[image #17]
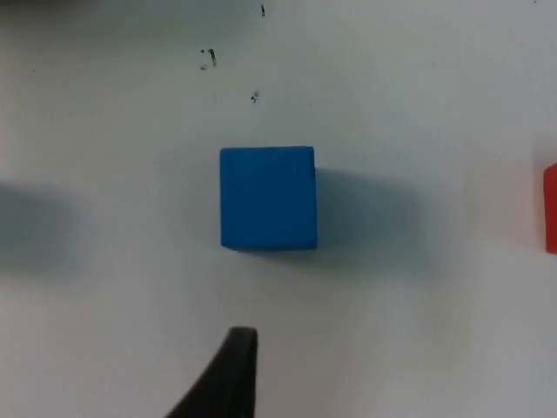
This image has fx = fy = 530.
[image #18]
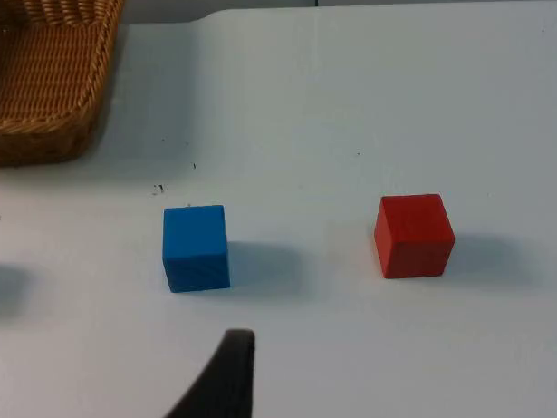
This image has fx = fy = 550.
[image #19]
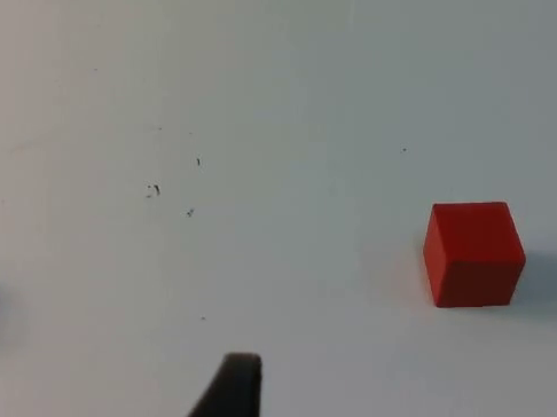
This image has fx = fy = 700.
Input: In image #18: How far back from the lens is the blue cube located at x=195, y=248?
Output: 420 mm
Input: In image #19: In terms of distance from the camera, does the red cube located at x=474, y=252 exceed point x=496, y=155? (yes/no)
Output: no
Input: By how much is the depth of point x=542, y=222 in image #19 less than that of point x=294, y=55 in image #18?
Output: 171 mm
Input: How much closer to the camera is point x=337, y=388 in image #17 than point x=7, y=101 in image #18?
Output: 317 mm
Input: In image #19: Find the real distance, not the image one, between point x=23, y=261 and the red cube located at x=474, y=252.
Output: 306 mm
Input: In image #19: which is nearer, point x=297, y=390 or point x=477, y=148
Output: point x=297, y=390
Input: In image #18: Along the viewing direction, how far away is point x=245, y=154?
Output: 565 mm
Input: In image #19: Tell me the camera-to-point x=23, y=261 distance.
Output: 496 mm
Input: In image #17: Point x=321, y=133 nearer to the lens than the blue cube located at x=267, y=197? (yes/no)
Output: no
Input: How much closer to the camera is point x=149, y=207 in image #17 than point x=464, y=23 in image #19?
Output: 360 mm
